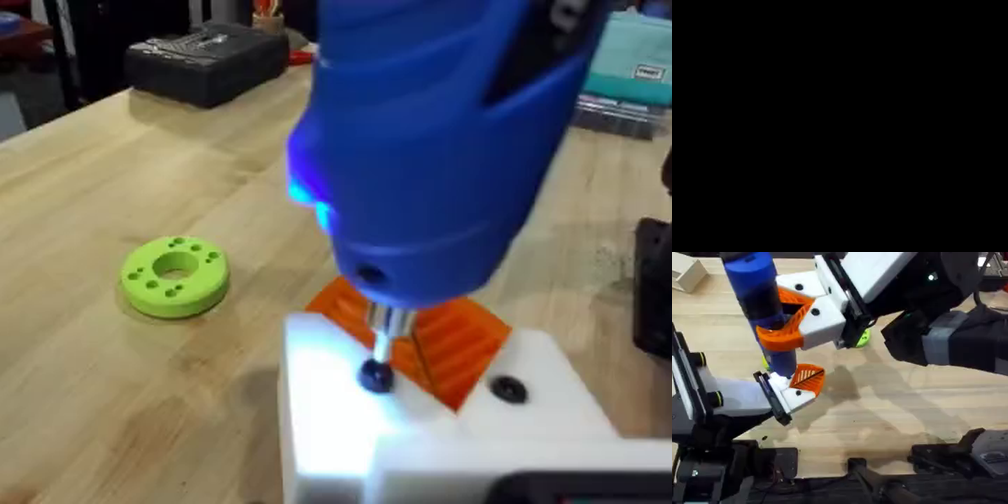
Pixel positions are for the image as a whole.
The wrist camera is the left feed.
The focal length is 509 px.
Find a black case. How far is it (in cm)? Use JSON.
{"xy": [203, 59], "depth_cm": 72.6}
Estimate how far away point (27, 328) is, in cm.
39.1
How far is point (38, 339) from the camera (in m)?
0.382
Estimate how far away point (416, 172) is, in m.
0.101
